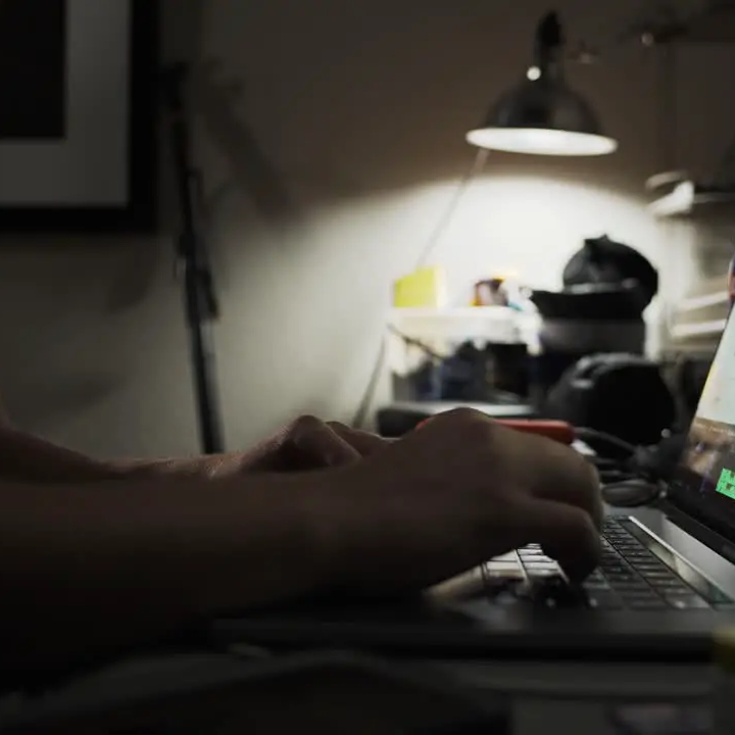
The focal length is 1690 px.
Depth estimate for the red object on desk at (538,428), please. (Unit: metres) Approximately 1.332 metres.
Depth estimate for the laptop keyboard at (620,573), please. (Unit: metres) Approximately 0.896 metres.
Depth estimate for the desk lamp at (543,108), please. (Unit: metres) Approximately 1.983 metres.
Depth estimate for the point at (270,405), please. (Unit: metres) Approximately 2.350 metres.
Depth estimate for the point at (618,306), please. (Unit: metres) Approximately 1.882 metres.
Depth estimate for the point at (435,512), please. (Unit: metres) Approximately 0.788 metres.
